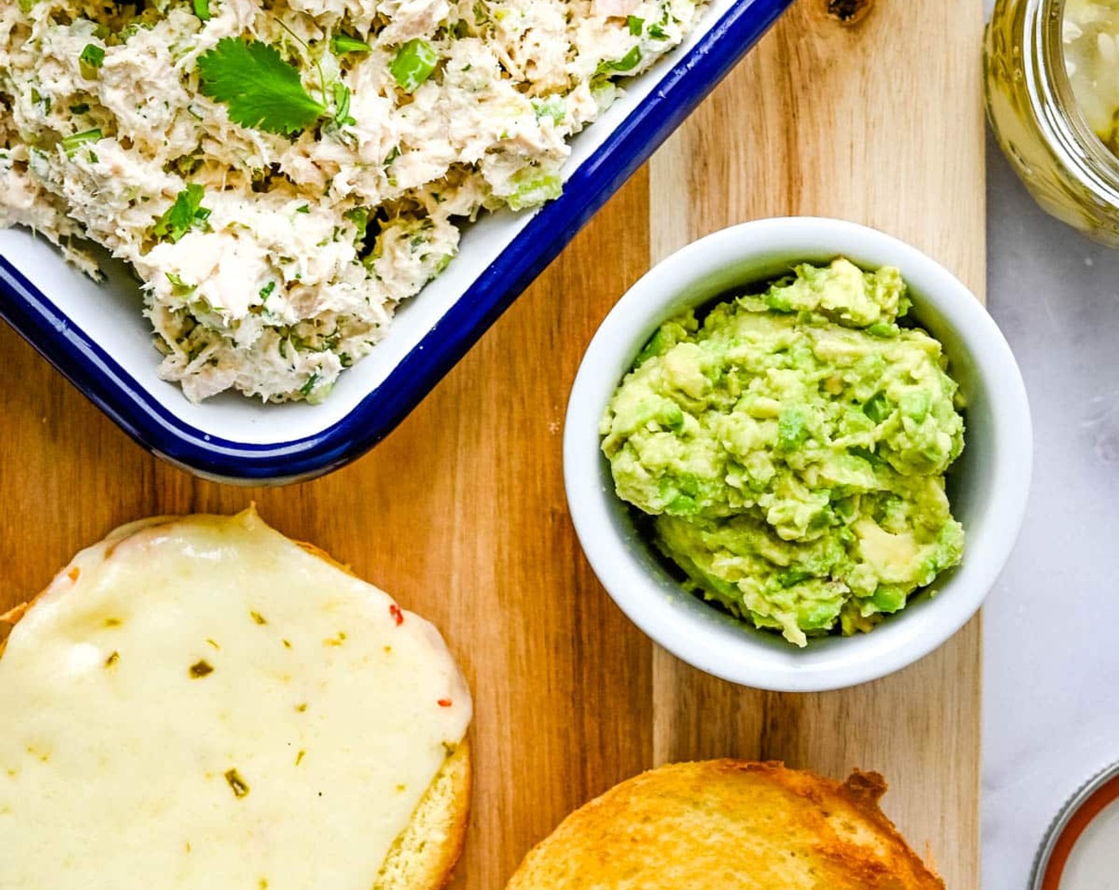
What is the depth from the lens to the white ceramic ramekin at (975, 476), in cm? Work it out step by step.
Edge pixels: (796, 216), (796, 691)
Physical size across the view ≈ 9.4 cm
Apparent size = 691 - 216 = 475 px
Focal length ≈ 2060 px
Depth = focal length × physical size / apparent size = 2060 × 9.4 / 475 = 40.8 cm
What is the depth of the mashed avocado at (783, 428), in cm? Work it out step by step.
Edge pixels: (802, 262), (802, 647)
Physical size across the view ≈ 7.4 cm
Apparent size = 647 - 262 = 385 px
Depth = focal length × physical size / apparent size = 2060 × 7.4 / 385 = 39.6 cm
